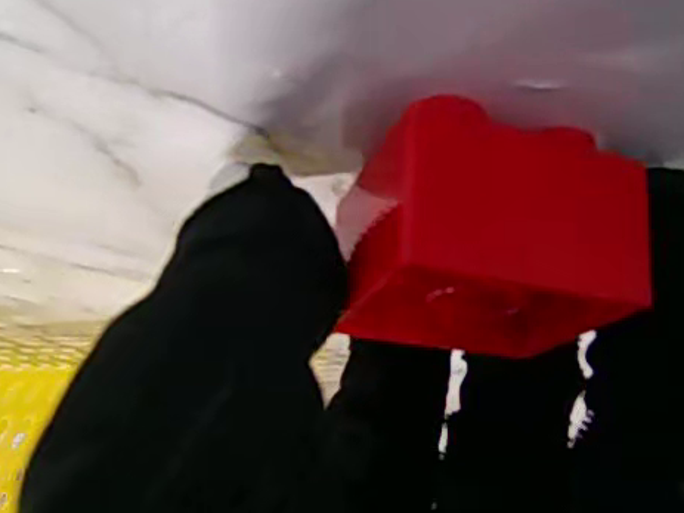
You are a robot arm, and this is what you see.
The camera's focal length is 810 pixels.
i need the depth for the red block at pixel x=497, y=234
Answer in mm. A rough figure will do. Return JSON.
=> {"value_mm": 90}
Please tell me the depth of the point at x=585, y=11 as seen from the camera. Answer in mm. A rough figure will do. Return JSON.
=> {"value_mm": 79}
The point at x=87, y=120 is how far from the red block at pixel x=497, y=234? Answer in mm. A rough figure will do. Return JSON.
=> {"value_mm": 56}
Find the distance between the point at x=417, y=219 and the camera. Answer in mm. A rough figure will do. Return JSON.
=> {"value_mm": 88}
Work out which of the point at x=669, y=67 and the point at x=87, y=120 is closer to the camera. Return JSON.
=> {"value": "point at x=669, y=67"}
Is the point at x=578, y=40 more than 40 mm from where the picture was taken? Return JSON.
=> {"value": true}
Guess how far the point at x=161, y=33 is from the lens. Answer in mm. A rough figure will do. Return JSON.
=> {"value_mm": 91}
